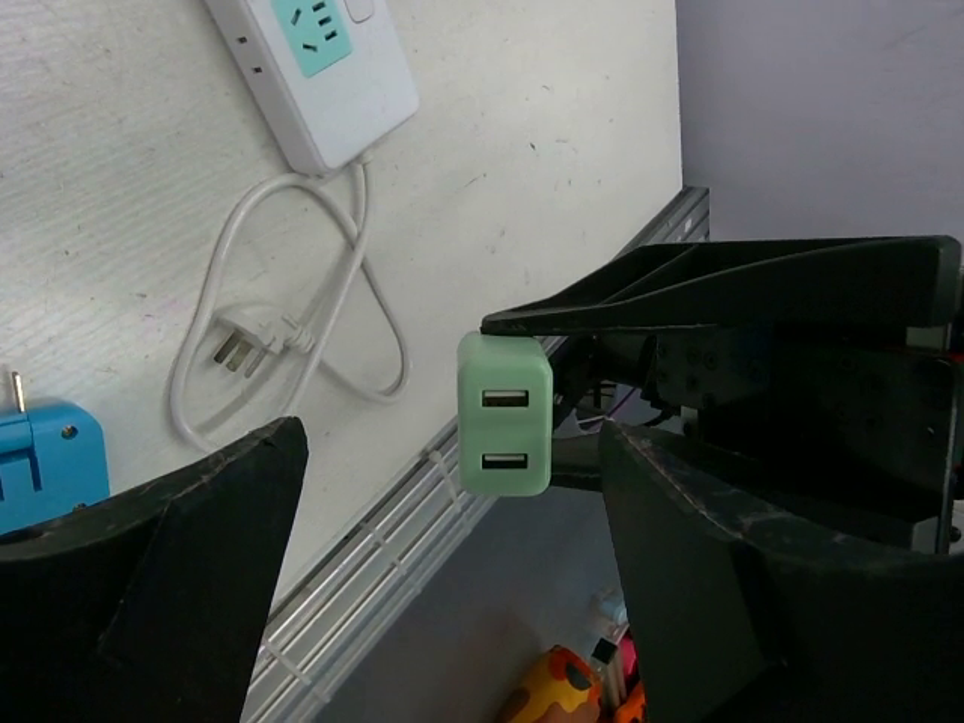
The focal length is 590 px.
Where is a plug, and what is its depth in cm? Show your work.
Location: (262, 330)
Opposite edges: (215, 352), (292, 318)
Size in pixels = sqrt((292 - 215)^2 + (352 - 318)^2) = 84 px
Actual size: about 4.1 cm
Depth = focal length * actual size / size in pixels = 590 * 4.1 / 84 = 28.8 cm
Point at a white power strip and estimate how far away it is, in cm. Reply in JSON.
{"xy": [323, 67], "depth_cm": 27.8}
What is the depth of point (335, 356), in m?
0.361
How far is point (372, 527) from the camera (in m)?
0.419
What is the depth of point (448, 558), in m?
0.503
